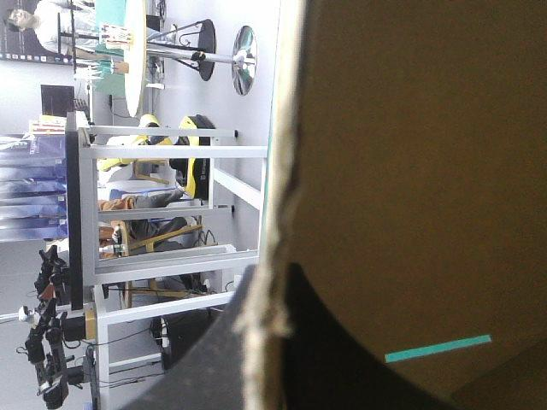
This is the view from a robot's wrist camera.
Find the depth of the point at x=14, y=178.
Close to 234 cm.
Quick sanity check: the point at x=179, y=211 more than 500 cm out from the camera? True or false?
false
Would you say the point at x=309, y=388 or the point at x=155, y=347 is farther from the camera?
Farther: the point at x=155, y=347
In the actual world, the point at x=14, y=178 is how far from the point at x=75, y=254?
The distance is about 65 cm.
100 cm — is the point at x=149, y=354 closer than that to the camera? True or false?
false
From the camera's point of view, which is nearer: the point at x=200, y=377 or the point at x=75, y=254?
I'd say the point at x=200, y=377.
